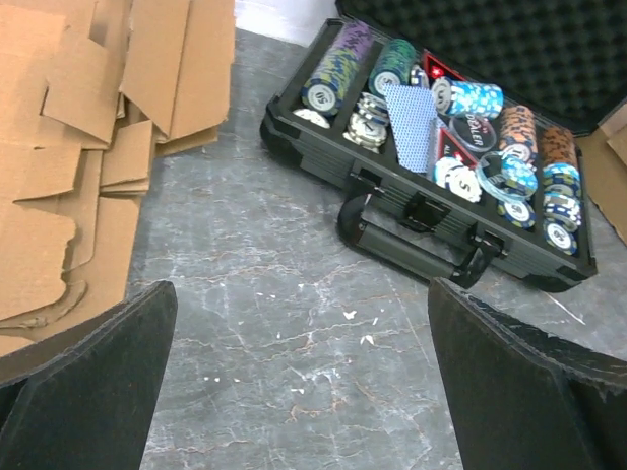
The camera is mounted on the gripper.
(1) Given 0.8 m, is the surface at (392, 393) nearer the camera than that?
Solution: Yes.
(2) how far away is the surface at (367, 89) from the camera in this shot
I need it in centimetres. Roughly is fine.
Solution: The depth is 46 cm.
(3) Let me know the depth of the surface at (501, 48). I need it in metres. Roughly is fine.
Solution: Looks like 0.48 m.
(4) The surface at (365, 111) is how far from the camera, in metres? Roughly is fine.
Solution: Maybe 0.43 m.
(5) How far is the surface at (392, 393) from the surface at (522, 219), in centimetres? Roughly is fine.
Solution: Straight line: 20 cm.
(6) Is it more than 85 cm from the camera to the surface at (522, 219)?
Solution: No.
